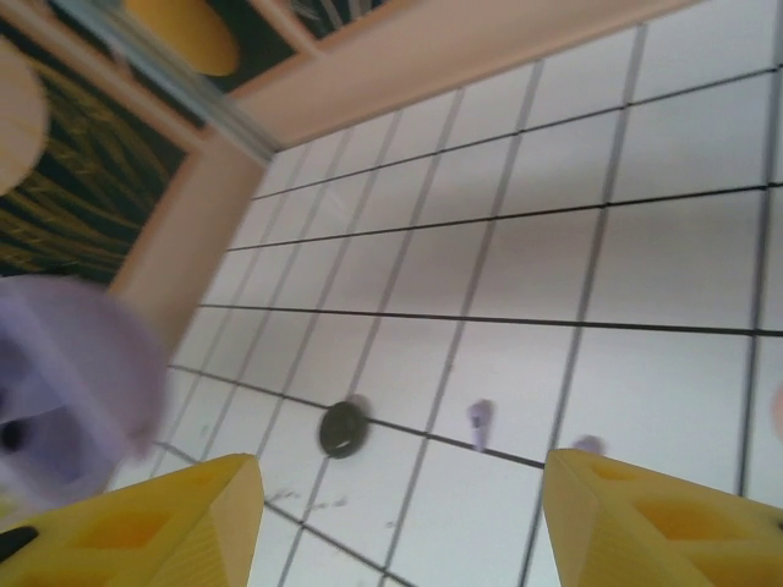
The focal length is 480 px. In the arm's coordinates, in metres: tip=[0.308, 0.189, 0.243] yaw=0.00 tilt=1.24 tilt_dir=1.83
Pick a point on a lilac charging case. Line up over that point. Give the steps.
Lilac charging case: pixel (74, 380)
Where the gripper would land: below the image
Gap right in the image ≈ -0.048 m
Gap up in the image ≈ 0.017 m
Image right, in the arm's axes = (cos(yaw), sin(yaw)) = (cos(0.00), sin(0.00)) = (1.000, 0.000)
Image up, in the arm's axes = (-sin(yaw), cos(yaw)) = (0.000, 1.000)
Move = gap right · image right + gap up · image up = -0.048 · (1.000, 0.000) + 0.017 · (0.000, 1.000) = (-0.048, 0.017) m
Target = tip + move = (0.308, 0.189) + (-0.048, 0.017) = (0.260, 0.206) m
Length of the move = √((-0.048)² + 0.017²) = 0.051 m
Lined up already (within 0.02 m)? 0.051 ≥ 0.02, so no
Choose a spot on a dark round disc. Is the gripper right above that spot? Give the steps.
Dark round disc: pixel (344, 428)
Where the gripper would land: below the image
Gap right in the image ≈ -0.214 m
Gap up in the image ≈ 0.144 m
Image right, in the arm's axes = (cos(yaw), sin(yaw)) = (cos(0.00), sin(0.00)) = (1.000, 0.000)
Image up, in the arm's axes = (-sin(yaw), cos(yaw)) = (0.000, 1.000)
Move = gap right · image right + gap up · image up = -0.214 · (1.000, 0.000) + 0.144 · (0.000, 1.000) = (-0.214, 0.144) m
Target = tip + move = (0.308, 0.189) + (-0.214, 0.144) = (0.094, 0.333) m
Length of the move = √((-0.214)² + 0.144²) = 0.258 m
Lined up (within 0.02 m)? 0.258 ≥ 0.02, so no
